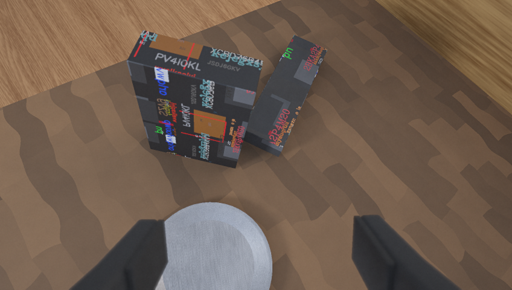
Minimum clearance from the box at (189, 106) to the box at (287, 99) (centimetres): 0.5
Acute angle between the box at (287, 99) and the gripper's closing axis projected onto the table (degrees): 65
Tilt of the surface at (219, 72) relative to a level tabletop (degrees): 0
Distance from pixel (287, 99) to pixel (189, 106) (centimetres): 19.6
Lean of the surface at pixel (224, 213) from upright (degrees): 64
